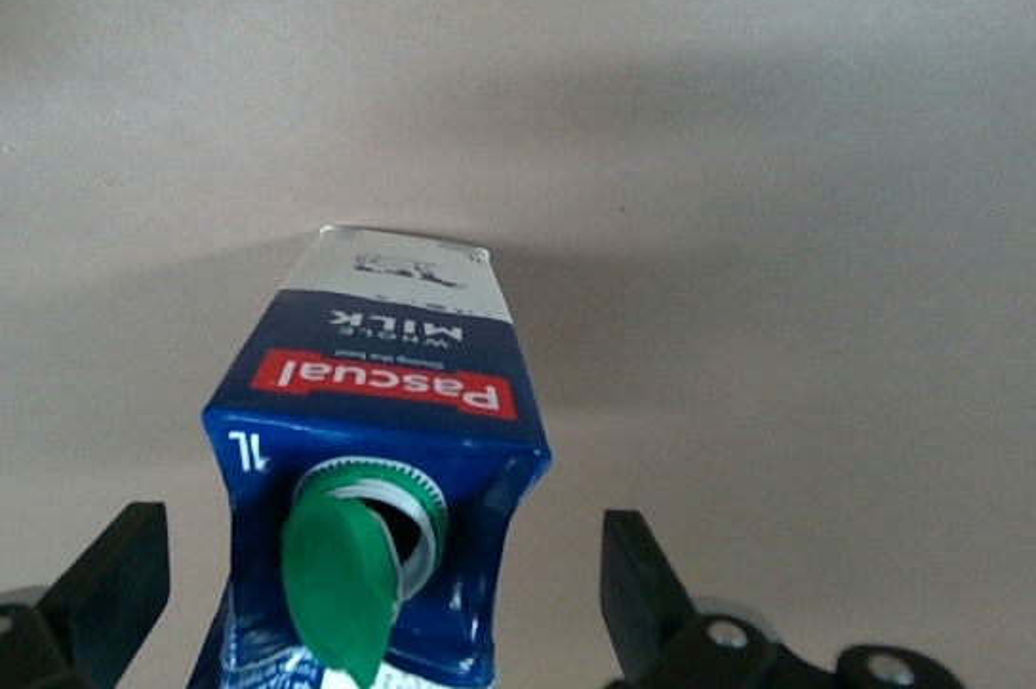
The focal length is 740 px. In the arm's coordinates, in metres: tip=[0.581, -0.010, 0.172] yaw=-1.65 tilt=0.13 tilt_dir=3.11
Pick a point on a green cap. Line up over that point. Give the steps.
Green cap: at (339, 571)
Going straight down, the gripper lands at: (386, 549)
Offset right in the image ≈ -0.006 m
Offset up in the image ≈ 0.015 m, after correcting for the viewing angle (in raw pixels, the point is below the landing spot)
Image right, in the arm's axes = (cos(yaw), sin(yaw)) = (cos(-1.65), sin(-1.65)) = (-0.079, -0.997)
Image up, in the arm's axes = (-sin(yaw), cos(yaw)) = (0.997, -0.079)
Move = offset right × image right + offset up × image up = -0.006 × (-0.079, -0.997) + 0.015 × (0.997, -0.079) = (0.015, 0.005) m
Goal = tip + move = (0.581, -0.010) + (0.015, 0.005) = (0.596, -0.005) m
Length of the move = √(0.015² + 0.005²) = 0.016 m
Lined up before the move (within 0.02 m)? 0.016 < 0.02, so yes
